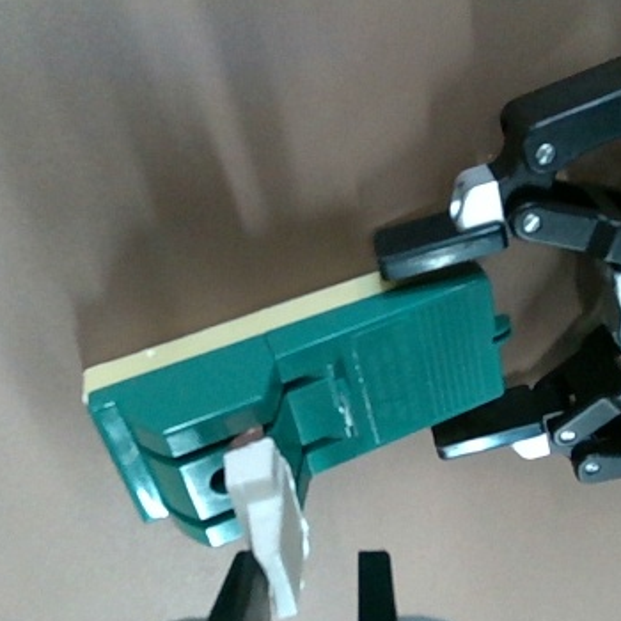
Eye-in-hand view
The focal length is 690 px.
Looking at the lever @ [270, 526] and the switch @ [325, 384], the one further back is the switch.
